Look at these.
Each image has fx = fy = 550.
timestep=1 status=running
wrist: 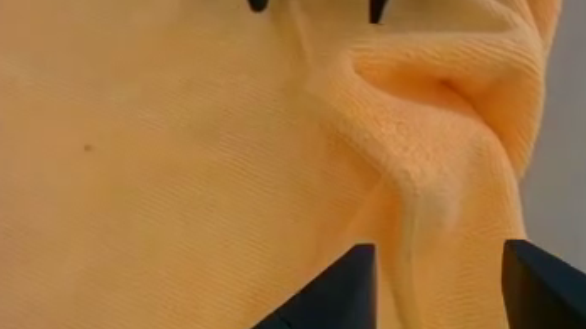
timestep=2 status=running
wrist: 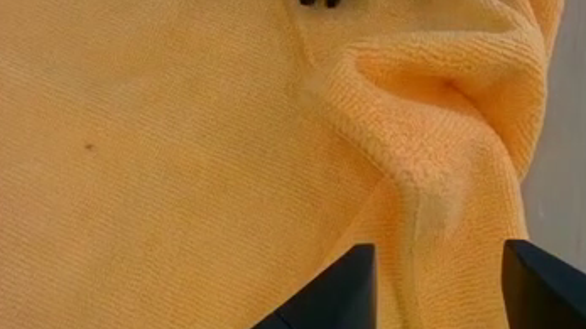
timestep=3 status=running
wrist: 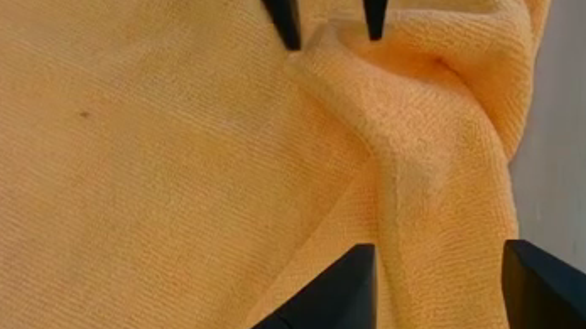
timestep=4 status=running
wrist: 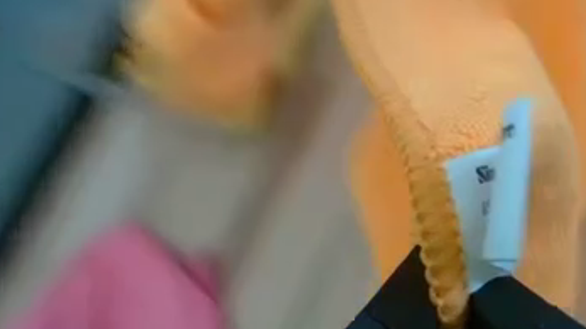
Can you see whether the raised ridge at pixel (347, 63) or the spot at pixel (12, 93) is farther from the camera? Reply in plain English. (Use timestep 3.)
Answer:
Out of the raised ridge at pixel (347, 63) and the spot at pixel (12, 93), the one further from the camera is the spot at pixel (12, 93).
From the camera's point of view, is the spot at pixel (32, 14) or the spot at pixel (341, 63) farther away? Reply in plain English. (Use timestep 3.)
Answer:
Looking at the spot at pixel (341, 63) and the spot at pixel (32, 14), the one further back is the spot at pixel (32, 14).
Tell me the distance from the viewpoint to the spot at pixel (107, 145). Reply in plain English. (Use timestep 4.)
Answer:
The spot at pixel (107, 145) sits 19.2 in from the camera.
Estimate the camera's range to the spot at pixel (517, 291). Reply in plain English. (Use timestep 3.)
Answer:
The estimated depth of the spot at pixel (517, 291) from the camera is 3.6 in.
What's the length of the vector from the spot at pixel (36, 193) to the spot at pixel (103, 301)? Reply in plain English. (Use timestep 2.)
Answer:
The direct distance between the spot at pixel (36, 193) and the spot at pixel (103, 301) works out to 2.1 in.
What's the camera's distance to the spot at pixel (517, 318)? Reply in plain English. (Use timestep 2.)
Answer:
The distance between the lens and the spot at pixel (517, 318) is 3.5 in.
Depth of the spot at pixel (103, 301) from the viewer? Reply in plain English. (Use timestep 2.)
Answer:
The z-distance from the camera to the spot at pixel (103, 301) is 8.8 in.
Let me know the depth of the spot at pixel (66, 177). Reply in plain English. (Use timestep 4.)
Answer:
The camera sees the spot at pixel (66, 177) at a depth of 19.6 in.
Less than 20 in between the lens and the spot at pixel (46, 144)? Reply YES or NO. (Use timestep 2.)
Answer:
YES.
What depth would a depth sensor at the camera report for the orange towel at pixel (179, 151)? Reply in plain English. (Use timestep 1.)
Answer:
From the lens, the orange towel at pixel (179, 151) is about 9.3 in away.
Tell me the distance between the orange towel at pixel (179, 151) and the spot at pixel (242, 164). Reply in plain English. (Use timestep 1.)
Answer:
Measured point to point, the orange towel at pixel (179, 151) and the spot at pixel (242, 164) are 1.1 in apart.
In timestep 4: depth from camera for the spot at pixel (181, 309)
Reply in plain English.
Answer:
The depth at the spot at pixel (181, 309) is 14.6 in.
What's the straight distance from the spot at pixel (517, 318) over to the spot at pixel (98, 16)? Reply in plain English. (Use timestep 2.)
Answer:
The spot at pixel (98, 16) lies at a distance from the spot at pixel (517, 318) of about 9.0 in.
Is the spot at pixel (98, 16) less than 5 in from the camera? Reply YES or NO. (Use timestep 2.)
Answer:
NO.
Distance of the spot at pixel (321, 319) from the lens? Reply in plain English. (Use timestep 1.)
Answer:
Judging by eye, the spot at pixel (321, 319) is 2.8 in from the camera.
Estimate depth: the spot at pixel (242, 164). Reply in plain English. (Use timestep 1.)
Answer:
The estimated depth of the spot at pixel (242, 164) from the camera is 9.1 in.
